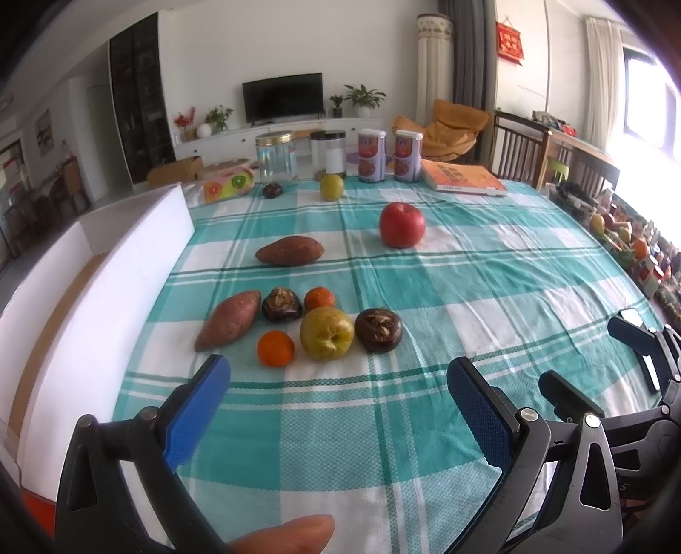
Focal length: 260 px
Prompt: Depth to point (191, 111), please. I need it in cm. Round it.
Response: 218 cm.

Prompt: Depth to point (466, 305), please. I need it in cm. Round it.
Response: 28 cm.

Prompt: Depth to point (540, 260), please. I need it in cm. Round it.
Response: 34 cm.

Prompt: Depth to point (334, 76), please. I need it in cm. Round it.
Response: 217 cm.

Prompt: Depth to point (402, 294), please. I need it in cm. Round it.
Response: 30 cm.

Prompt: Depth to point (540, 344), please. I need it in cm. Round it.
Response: 23 cm.

